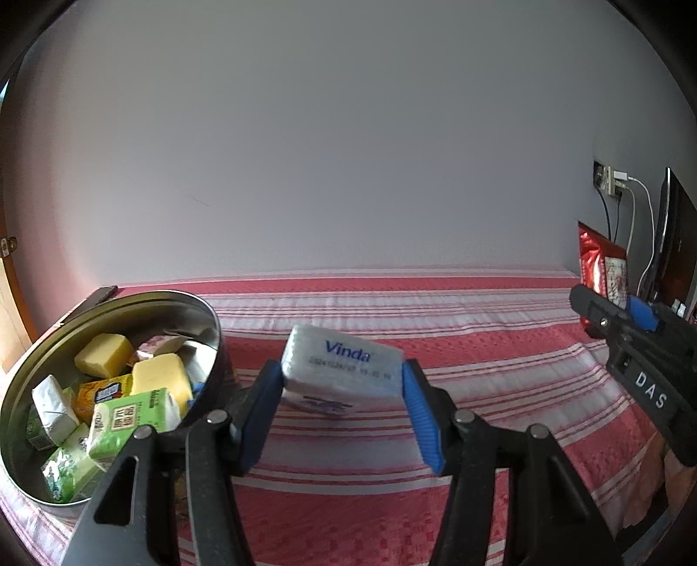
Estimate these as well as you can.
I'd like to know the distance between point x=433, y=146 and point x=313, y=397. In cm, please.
Roughly 43.5 cm.
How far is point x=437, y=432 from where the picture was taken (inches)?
Its depth is about 2.7 in.
